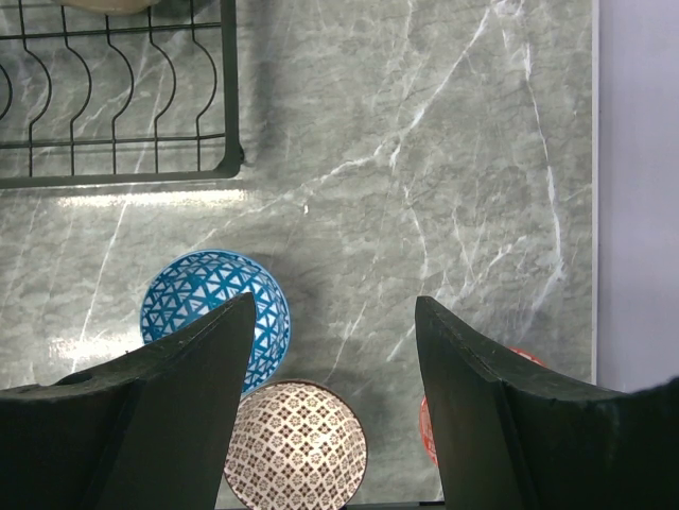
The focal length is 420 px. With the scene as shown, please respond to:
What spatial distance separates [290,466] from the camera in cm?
36.6

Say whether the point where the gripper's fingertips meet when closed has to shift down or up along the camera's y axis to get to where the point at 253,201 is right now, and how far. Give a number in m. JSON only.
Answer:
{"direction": "up", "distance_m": 0.064}

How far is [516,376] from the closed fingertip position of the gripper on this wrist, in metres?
0.08

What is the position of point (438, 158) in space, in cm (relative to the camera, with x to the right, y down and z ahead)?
(8.1, -8.4, 37.3)

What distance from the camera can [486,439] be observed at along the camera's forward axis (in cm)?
7.1

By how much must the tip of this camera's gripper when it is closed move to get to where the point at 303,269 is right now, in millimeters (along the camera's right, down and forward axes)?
(-34, -4, 229)

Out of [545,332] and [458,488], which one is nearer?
[458,488]

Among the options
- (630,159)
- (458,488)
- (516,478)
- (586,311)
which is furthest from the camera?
(586,311)

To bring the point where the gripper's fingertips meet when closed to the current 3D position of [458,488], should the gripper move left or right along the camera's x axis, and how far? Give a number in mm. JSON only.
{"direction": "right", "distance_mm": 29}

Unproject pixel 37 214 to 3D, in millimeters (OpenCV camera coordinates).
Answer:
(-281, -35, 374)

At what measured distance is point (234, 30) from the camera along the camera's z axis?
1.155ft

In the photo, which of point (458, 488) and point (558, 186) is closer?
point (458, 488)

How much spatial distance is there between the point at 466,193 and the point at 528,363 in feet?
1.01

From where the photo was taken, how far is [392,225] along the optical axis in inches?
14.82

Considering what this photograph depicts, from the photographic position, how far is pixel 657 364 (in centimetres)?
34.0

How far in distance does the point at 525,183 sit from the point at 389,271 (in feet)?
0.48

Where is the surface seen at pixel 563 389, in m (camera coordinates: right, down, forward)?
(0.035, 0.022, 0.067)

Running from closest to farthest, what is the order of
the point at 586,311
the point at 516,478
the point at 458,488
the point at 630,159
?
the point at 516,478
the point at 458,488
the point at 630,159
the point at 586,311

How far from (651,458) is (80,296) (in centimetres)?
43.8

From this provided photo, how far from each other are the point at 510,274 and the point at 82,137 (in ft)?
1.33

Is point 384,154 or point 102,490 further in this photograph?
point 384,154

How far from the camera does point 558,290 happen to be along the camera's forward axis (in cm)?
38.1

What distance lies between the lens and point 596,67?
1.210 ft

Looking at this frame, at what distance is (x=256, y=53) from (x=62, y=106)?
180mm

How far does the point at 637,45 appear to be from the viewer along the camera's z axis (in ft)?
1.13

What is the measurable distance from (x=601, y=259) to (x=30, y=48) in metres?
0.55

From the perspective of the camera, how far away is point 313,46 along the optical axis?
366mm
